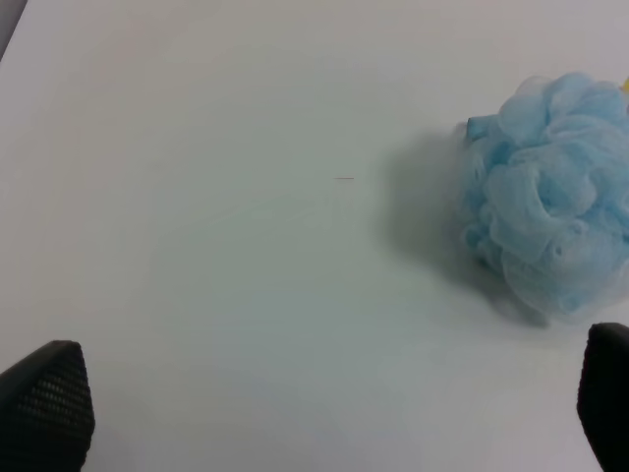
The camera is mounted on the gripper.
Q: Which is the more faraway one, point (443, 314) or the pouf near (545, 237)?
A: Point (443, 314).
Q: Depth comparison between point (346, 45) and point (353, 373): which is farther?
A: Point (346, 45).
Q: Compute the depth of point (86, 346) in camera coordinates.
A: 14.6in.
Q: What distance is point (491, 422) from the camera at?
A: 14.1in.
